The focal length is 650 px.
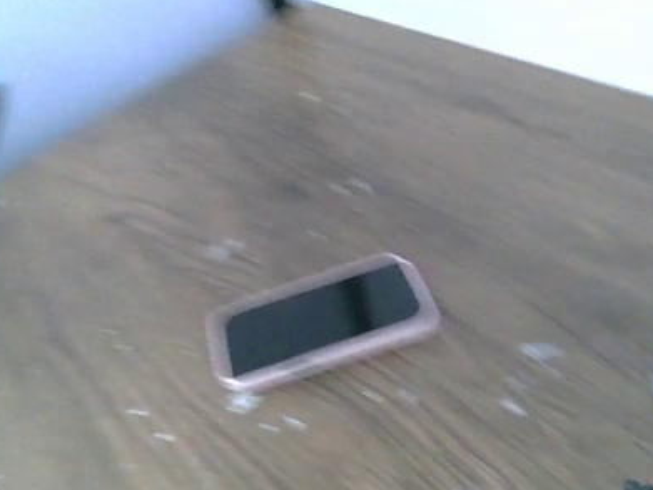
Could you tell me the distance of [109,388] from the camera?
470 millimetres

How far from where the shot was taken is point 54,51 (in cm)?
80.3

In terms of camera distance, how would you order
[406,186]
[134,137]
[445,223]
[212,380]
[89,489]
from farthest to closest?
[134,137], [406,186], [445,223], [212,380], [89,489]

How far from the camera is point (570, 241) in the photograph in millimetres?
485

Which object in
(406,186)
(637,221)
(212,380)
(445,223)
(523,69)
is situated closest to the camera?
(212,380)

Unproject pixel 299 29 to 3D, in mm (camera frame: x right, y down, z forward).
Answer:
(-36, -282, 874)

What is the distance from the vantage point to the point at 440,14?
75.1cm

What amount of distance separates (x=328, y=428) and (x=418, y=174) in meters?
0.262

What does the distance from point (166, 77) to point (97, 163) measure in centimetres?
23.1

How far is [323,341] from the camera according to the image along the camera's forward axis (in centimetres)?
44.4

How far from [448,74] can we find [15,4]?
0.502 metres

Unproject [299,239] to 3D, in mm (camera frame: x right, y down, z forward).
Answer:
(-23, -4, 552)

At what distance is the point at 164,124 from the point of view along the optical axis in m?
0.759

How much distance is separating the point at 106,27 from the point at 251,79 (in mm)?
208

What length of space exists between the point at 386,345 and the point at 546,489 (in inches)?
5.43

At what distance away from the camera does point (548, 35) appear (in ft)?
2.134

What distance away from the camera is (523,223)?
1.675 ft

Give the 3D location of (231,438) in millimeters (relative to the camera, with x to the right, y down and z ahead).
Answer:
(-62, 126, 415)

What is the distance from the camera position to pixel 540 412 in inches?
15.18

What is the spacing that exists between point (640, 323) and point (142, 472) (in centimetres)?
33.4

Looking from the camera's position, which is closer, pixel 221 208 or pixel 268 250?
pixel 268 250

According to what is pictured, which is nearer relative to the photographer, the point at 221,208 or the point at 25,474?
the point at 25,474

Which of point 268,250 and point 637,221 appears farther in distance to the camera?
point 268,250
